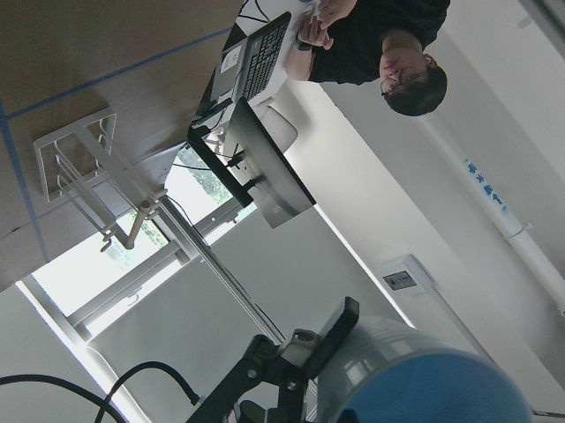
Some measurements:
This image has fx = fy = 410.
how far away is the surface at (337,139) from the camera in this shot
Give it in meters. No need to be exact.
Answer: About 2.45 m from the camera.
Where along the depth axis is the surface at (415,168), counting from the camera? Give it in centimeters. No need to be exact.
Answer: Looks like 236 cm.
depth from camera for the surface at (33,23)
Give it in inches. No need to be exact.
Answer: It's 16 in away.
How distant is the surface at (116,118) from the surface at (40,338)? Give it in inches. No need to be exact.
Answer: Just about 75 in.
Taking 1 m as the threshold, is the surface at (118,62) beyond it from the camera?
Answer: No
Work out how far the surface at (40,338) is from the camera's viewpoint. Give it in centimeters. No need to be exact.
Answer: The camera is 213 cm from the surface at (40,338).
